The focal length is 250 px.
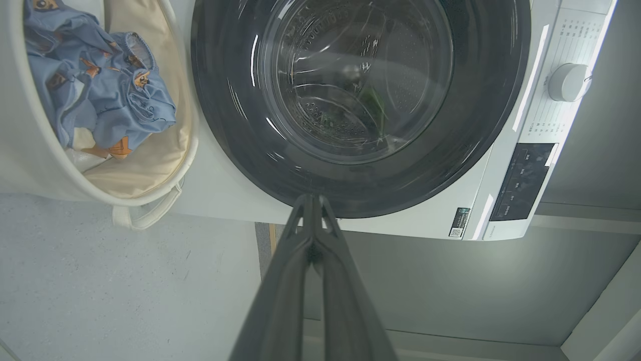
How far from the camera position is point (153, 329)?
26.50 inches

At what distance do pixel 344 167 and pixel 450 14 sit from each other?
0.930ft

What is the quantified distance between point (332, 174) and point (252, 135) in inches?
6.33

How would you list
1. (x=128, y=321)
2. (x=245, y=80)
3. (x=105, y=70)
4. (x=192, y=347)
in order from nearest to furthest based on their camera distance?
(x=105, y=70) < (x=245, y=80) < (x=128, y=321) < (x=192, y=347)

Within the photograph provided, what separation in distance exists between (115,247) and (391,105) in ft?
2.18

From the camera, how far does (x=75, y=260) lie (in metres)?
0.45

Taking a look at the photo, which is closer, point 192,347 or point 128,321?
point 128,321

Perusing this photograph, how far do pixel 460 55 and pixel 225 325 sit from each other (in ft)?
4.48

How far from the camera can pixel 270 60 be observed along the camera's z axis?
0.41m

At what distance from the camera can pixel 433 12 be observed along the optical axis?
353 millimetres

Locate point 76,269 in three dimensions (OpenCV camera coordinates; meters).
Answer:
(-0.473, 0.184, 0.452)

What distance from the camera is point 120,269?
0.56 metres

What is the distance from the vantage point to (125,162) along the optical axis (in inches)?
13.93

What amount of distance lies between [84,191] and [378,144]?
41.5cm

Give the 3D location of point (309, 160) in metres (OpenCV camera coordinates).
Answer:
(-0.019, -0.027, 0.452)

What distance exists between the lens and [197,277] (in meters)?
0.89

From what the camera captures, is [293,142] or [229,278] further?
[229,278]

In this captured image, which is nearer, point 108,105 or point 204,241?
point 108,105

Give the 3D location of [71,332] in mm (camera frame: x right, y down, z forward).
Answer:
(-482, 304, 441)

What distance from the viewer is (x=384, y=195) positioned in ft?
1.46

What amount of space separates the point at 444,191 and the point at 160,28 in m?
0.56

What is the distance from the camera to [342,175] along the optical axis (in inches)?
17.78

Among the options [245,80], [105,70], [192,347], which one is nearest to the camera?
[105,70]
